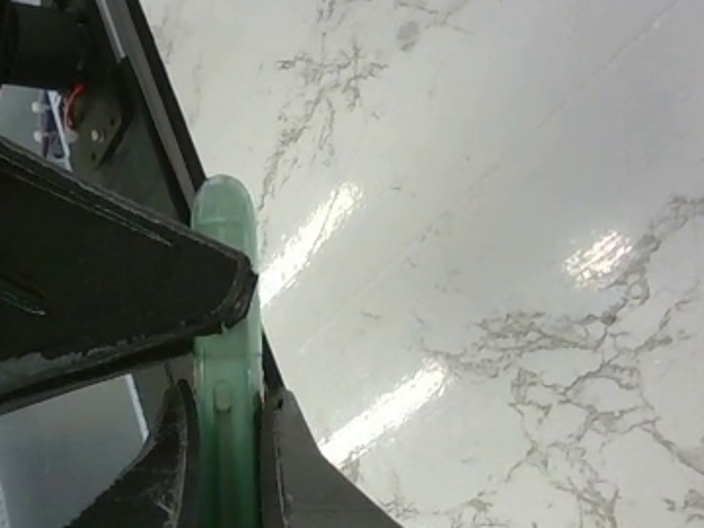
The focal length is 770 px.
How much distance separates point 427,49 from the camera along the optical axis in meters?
0.345

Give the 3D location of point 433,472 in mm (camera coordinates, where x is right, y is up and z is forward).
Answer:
(35, -92, 340)

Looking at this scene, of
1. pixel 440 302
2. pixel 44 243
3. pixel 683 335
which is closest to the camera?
pixel 44 243

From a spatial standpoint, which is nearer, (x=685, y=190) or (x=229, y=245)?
(x=229, y=245)

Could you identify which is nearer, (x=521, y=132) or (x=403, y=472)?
(x=521, y=132)

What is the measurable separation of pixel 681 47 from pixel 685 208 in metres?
0.052

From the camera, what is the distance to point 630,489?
27.6cm

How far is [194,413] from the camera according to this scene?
0.126 m

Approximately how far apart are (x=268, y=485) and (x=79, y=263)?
6.3 cm

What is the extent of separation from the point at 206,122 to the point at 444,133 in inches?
7.60

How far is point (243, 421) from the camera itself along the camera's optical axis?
126 mm

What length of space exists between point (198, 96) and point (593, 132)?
27.5 centimetres

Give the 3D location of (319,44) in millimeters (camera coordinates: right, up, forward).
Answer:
(-17, 112, 397)

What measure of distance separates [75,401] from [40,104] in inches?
10.67

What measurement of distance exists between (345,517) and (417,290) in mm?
265

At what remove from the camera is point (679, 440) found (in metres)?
0.264

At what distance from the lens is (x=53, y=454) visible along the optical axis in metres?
0.663

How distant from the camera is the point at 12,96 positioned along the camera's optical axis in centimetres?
72.2

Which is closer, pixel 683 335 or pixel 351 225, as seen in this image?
pixel 683 335

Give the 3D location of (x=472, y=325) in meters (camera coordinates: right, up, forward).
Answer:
(0.049, -0.026, 0.326)

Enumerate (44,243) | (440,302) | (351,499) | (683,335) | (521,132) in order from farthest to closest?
(440,302) → (521,132) → (683,335) → (44,243) → (351,499)

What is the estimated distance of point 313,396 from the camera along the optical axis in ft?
1.313

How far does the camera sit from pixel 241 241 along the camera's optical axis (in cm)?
14.7
